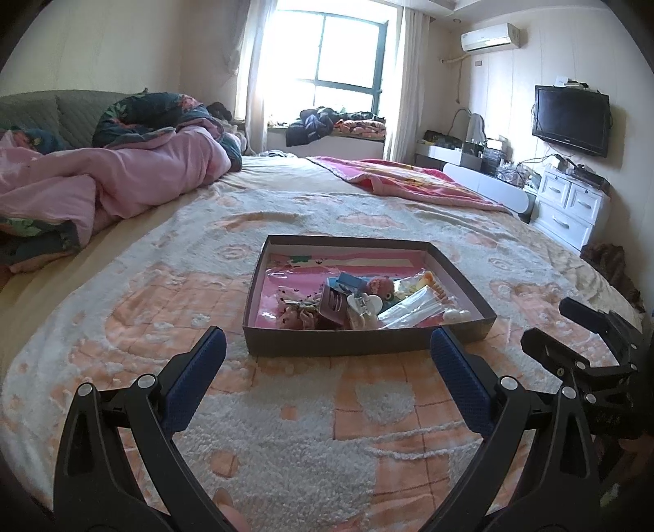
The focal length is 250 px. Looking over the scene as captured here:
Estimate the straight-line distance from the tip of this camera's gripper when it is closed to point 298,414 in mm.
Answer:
108

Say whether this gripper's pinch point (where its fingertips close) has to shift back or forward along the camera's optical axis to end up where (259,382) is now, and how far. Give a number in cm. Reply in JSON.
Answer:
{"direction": "forward", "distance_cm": 7.7}

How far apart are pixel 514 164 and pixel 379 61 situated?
7.821 feet

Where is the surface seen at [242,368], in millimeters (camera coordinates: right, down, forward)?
(-81, 105, 219)

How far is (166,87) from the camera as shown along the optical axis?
1736 mm

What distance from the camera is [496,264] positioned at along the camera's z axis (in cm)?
47.7

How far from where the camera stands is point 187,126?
86.4cm

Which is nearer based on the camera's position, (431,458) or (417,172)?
(431,458)

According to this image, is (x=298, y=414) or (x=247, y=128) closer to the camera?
(x=298, y=414)

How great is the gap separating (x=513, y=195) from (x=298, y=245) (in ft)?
6.16

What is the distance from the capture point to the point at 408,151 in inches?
108.31

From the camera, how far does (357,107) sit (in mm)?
3007

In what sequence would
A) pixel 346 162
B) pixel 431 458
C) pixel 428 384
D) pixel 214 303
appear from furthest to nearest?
pixel 346 162, pixel 214 303, pixel 428 384, pixel 431 458

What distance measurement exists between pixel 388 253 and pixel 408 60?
3.00 m

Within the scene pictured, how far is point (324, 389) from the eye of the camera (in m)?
0.21

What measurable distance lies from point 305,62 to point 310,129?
3.810 feet

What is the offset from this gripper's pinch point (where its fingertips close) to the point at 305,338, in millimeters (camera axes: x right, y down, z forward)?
(-19, 39, 100)

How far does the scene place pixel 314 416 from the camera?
18.0 cm

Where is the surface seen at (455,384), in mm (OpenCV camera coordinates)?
(51, 49, 82)

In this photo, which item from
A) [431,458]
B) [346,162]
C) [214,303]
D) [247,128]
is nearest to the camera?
[431,458]

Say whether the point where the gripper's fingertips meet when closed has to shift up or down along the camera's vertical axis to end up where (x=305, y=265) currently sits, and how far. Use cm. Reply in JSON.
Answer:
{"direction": "up", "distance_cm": 2.7}

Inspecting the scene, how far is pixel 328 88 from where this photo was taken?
2.81 metres

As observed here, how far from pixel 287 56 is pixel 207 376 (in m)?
3.64

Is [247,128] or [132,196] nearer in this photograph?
[132,196]

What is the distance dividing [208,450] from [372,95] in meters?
3.83

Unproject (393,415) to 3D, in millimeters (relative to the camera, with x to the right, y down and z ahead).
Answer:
(59, 134, 184)

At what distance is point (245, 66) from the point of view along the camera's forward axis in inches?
76.59
